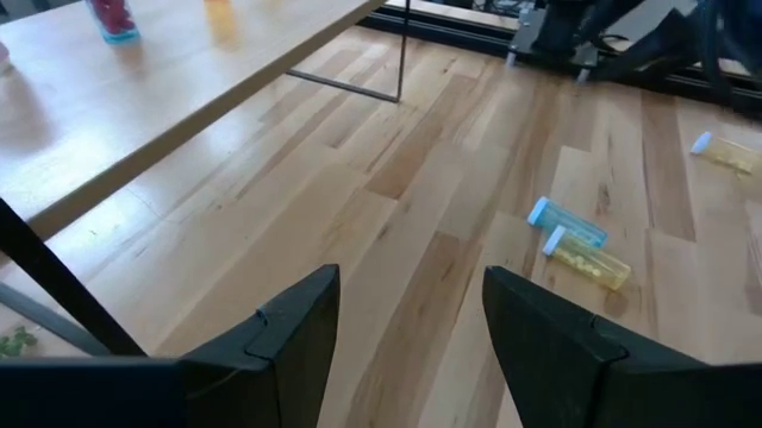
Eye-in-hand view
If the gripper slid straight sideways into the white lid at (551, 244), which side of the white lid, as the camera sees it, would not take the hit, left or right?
right
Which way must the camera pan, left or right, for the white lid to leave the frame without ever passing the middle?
left
